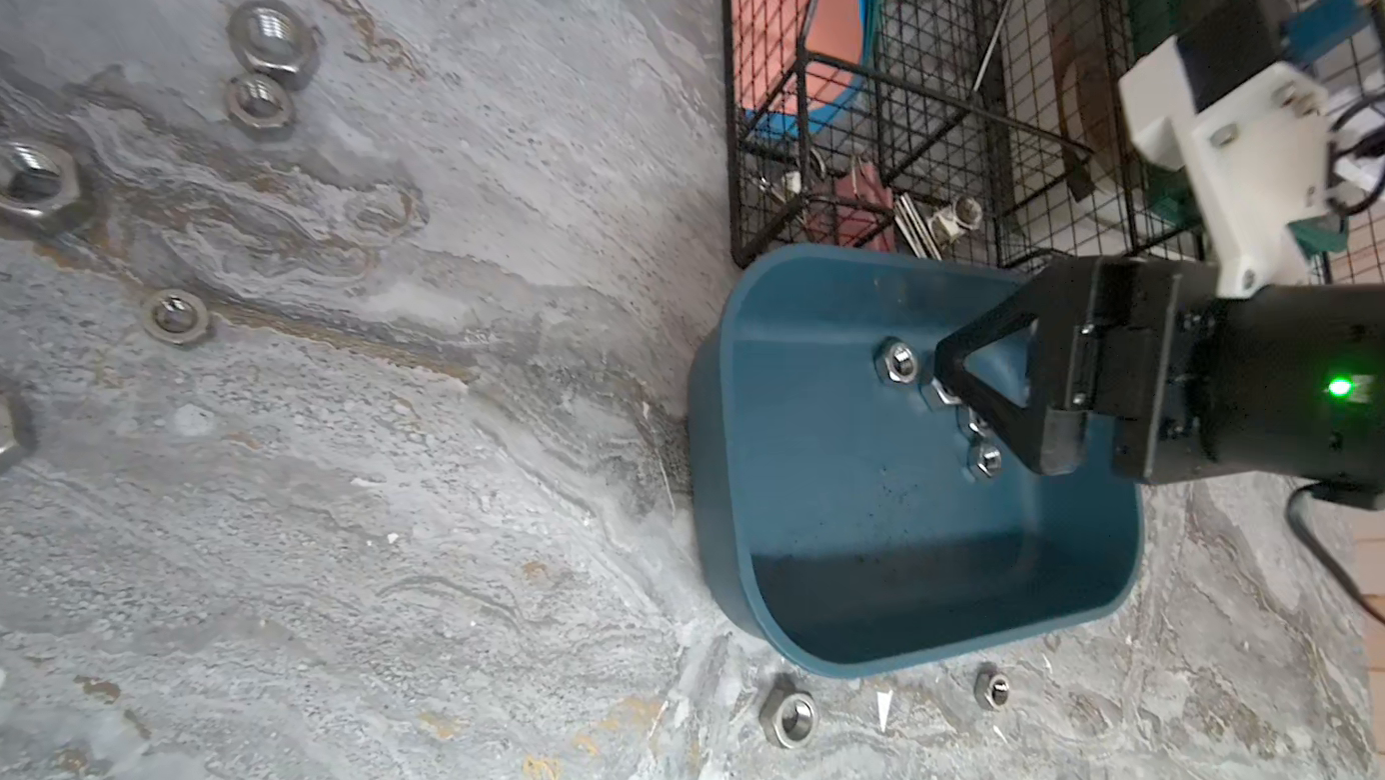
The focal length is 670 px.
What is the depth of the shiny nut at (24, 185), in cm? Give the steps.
Real span ~ 2.5 cm
Opposite edges: (11, 217), (43, 142)
Span in pixels = sqrt((43 - 11)**2 + (217 - 142)**2) = 82 px
Depth = focal length * real span / span in pixels = 670 * 2.5 / 82 = 20.4 cm
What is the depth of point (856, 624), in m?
0.324
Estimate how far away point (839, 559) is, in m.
0.332
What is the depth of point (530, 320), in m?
0.278
